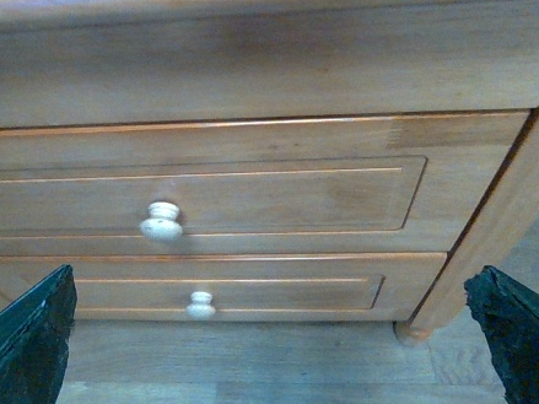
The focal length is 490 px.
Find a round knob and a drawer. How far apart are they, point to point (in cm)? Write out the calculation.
Round knob: at (160, 229), depth ≈ 27.3 cm
Drawer: at (349, 183), depth ≈ 26.1 cm
Gap in the image plane ≈ 10.6 cm
Depth gap = 27.3 − 26.1 = 1.2 cm
Total distance = √(gap in the image plane² + depth gap²) = √(10.6² + 1.2²) = 10.7 cm
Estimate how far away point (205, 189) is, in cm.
27.2
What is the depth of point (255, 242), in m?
0.325
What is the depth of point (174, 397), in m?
0.538
